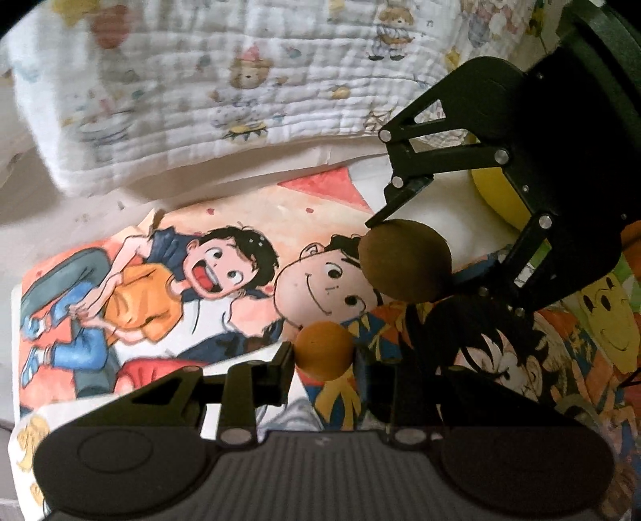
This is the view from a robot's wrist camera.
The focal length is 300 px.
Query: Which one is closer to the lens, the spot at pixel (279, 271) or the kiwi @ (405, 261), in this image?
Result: the kiwi @ (405, 261)
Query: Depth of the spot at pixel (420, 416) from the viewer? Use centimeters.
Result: 6.8 centimeters
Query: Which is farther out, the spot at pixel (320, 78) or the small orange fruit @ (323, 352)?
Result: the spot at pixel (320, 78)
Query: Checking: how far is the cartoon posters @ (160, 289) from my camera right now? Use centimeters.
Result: 21.2 centimeters
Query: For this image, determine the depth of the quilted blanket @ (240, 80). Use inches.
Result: 6.5 inches
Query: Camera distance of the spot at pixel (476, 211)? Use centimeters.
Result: 31.6 centimeters
